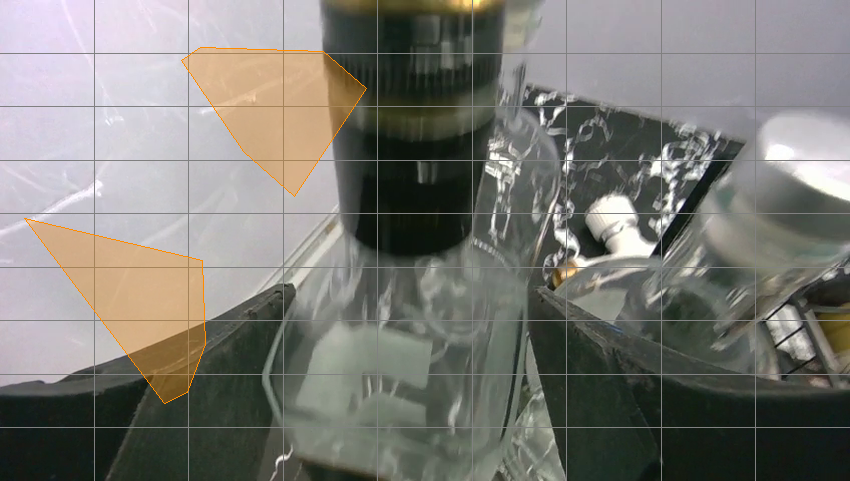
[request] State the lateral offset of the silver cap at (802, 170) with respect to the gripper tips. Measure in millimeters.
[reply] right by 88 millimetres
